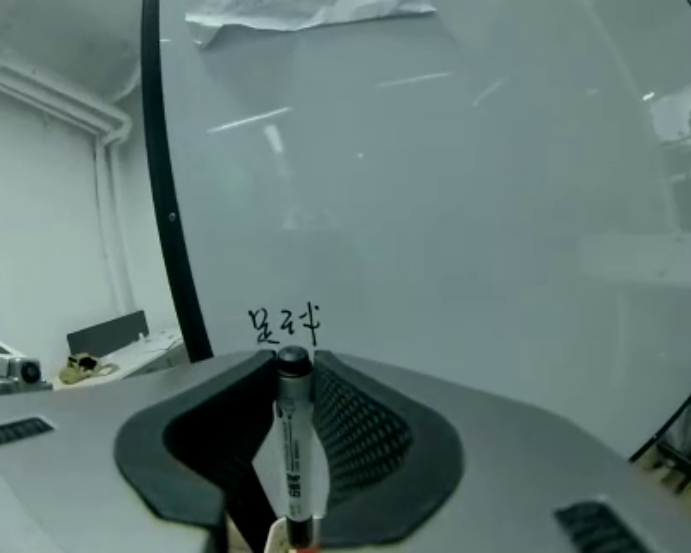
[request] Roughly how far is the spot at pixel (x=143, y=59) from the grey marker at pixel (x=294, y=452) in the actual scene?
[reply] ~31.5 cm.
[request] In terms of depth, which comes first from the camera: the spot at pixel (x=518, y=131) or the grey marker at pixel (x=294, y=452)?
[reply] The grey marker at pixel (x=294, y=452).
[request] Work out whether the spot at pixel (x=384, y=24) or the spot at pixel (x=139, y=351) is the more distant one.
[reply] The spot at pixel (x=139, y=351).
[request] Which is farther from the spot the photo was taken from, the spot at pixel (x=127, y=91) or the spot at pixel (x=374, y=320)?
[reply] The spot at pixel (x=127, y=91).
